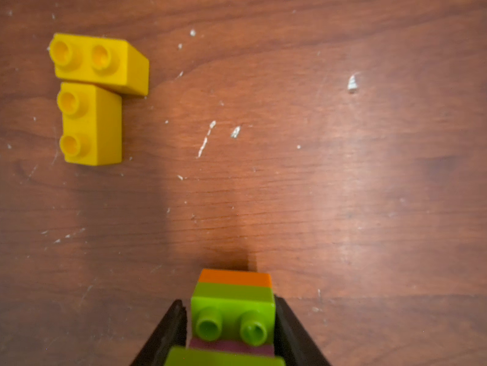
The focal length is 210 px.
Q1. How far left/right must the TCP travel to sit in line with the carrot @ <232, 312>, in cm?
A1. 0.1 cm to the right, more or less.

